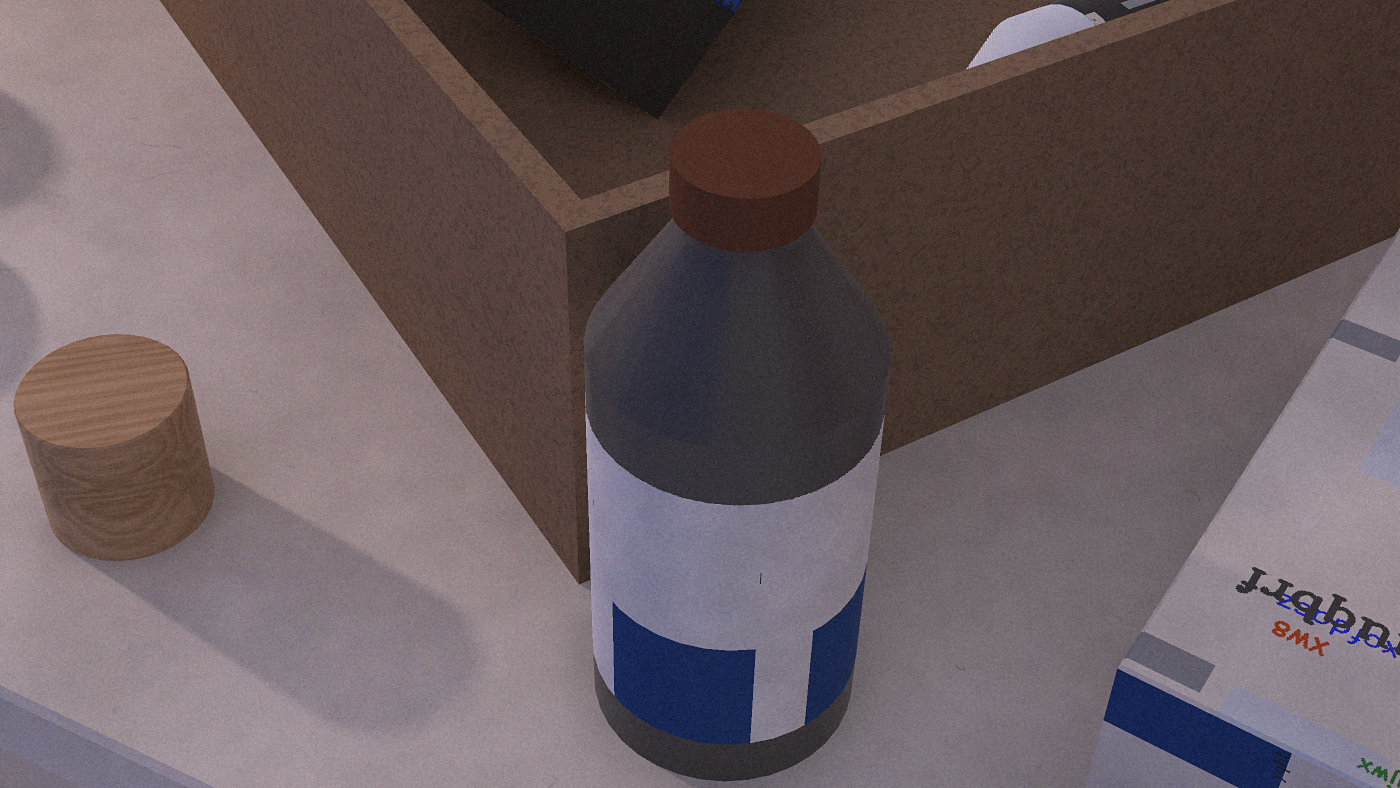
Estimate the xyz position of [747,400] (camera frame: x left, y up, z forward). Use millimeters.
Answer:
(-10, -1, 380)

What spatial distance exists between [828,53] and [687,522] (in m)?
0.331

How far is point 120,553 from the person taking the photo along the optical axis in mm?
506

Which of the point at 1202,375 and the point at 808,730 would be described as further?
the point at 1202,375

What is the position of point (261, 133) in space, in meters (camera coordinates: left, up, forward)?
(0.150, 0.089, 0.644)

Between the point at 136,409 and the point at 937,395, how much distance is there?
22.0 centimetres

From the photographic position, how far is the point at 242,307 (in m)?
0.585

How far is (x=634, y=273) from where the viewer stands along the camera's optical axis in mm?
395

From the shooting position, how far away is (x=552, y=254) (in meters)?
0.436

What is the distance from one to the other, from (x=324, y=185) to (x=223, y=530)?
12.9cm

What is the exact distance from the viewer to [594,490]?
421mm

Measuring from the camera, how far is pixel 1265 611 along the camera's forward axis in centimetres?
40.6

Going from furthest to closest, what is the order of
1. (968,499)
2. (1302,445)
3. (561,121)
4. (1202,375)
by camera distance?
(561,121)
(1202,375)
(968,499)
(1302,445)

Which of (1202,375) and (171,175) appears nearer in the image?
(1202,375)

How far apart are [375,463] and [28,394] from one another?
9.6 cm

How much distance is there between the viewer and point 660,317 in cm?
38.3

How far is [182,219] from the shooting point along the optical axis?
2.024ft

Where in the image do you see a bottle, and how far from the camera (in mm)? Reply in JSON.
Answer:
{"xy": [732, 462], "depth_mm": 385}
